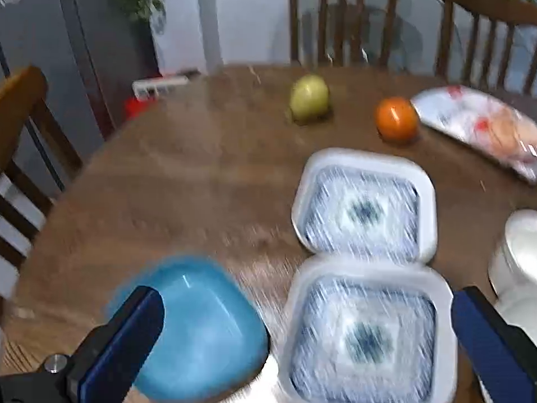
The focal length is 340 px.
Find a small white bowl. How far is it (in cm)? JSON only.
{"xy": [535, 254], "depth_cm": 30.4}
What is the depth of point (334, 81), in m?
0.592
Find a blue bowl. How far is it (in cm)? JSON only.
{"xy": [198, 330], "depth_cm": 27.7}
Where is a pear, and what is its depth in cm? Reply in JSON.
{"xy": [309, 97], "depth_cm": 47.2}
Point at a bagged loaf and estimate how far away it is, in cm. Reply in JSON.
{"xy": [490, 131], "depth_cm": 43.4}
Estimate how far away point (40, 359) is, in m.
0.234
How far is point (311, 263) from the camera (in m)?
0.336
